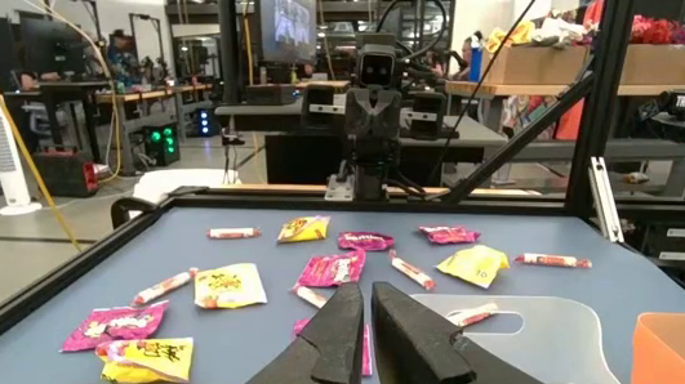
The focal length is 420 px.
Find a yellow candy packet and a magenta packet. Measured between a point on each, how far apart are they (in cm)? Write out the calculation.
Yellow candy packet: pixel (474, 264), depth ≈ 50.5 cm
Magenta packet: pixel (119, 322), depth ≈ 40.5 cm
Offset across the image ≈ 38.3 cm
Depth offset = 50.5 − 40.5 = 10.0 cm
Distance = √(offset across the image² + depth offset²) = √(38.3² + 10.0²) = 39.6 cm
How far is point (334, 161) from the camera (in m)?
1.479
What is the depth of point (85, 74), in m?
3.948
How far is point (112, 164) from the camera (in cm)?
447.1
